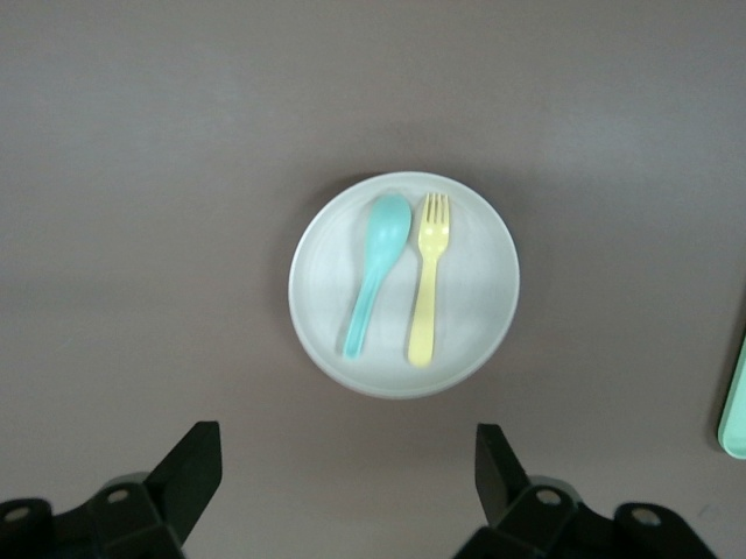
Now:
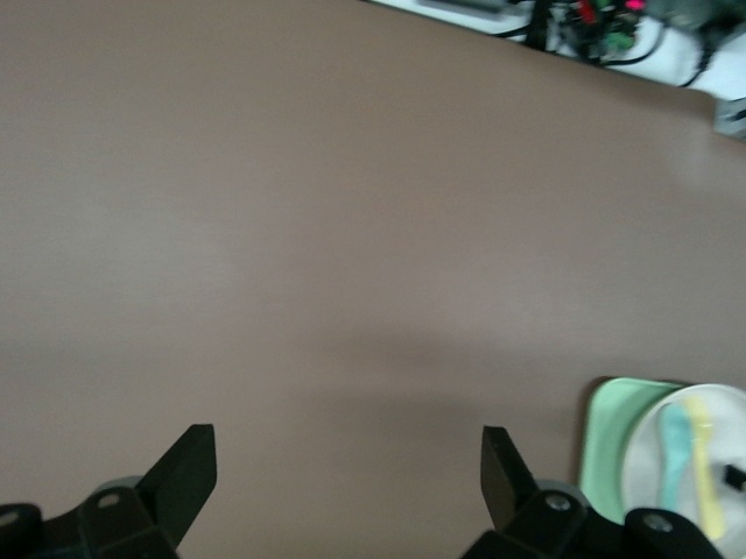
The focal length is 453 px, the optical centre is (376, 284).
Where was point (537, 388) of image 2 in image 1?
[712, 248]
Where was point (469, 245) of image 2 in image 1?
[653, 88]
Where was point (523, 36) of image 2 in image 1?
out of view
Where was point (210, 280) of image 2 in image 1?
[364, 161]
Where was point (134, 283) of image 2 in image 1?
[283, 173]
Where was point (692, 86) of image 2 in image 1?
out of view
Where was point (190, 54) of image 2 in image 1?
out of view
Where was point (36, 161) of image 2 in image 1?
[146, 32]
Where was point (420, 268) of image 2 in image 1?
[595, 123]
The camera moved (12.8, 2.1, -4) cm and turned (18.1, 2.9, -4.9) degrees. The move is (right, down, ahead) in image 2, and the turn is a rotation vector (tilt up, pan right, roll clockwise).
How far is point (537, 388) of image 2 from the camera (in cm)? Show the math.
In image 1: (712, 248)
Lens distortion: small
Corrected for the turn = (712, 248) rotated by (-18.1, -2.9, 4.9) degrees = (684, 420)
Shift in x = 684 − 537 = 147 px
Pixels from centre = 684 − 376 = 308 px
Depth = (focal length × move right − pixels from centre × move ahead) ÷ shift = (453 × 12.8 − 308 × (-4)) ÷ 147 = (5798.4 − (-1232)) ÷ 147 = 7030.4 ÷ 147 = 47.8 cm
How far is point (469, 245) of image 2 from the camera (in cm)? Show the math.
In image 1: (653, 88)
Lens distortion: small
Corrected for the turn = (653, 88) rotated by (-18.1, -2.9, 4.9) degrees = (613, 265)
Shift in x = 613 − 469 = 144 px
Pixels from centre = 613 − 376 = 237 px
Depth = (focal length × move right − pixels from centre × move ahead) ÷ shift = (453 × 12.8 − 237 × (-4)) ÷ 144 = (5798.4 − (-948)) ÷ 144 = 6746.4 ÷ 144 = 46.8 cm
